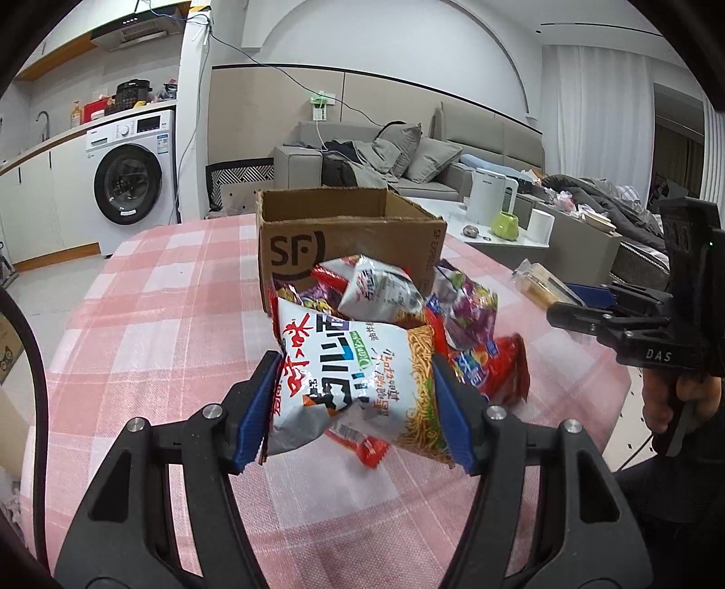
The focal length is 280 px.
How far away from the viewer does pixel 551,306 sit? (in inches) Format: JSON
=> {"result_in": 6.3}
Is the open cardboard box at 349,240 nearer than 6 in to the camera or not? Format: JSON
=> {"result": false}
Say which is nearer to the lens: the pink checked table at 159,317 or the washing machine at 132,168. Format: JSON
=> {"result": "pink checked table"}
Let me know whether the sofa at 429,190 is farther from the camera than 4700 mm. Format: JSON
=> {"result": false}
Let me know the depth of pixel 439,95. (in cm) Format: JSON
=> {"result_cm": 247.4}
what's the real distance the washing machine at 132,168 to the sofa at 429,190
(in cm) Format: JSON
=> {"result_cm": 217.2}
